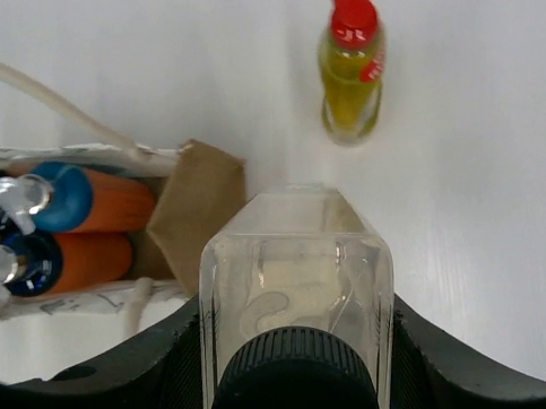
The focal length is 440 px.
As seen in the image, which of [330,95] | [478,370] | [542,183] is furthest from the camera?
[542,183]

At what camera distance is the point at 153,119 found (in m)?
0.493

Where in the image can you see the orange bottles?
[111, 202]

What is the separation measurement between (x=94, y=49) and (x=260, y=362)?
50.6cm

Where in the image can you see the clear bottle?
(299, 263)

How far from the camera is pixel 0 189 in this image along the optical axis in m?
0.309

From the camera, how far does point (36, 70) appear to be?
20.43 inches

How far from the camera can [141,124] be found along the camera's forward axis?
494mm

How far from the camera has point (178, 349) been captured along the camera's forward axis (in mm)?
90

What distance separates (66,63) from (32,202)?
252mm

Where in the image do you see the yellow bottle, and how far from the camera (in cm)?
(351, 79), 30.4 cm

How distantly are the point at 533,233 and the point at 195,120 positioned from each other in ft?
1.208

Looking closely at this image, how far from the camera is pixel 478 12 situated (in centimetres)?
44.5

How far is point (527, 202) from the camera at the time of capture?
1.392ft

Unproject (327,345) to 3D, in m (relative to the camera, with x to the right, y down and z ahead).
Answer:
(0.012, 0.030, 0.094)

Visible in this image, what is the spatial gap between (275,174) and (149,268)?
16.6 cm

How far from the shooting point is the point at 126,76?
501mm

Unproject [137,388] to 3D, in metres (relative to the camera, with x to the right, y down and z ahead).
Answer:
(-0.020, 0.027, 0.066)

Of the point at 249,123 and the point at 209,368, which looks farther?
the point at 249,123

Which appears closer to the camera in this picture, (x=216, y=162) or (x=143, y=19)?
(x=216, y=162)
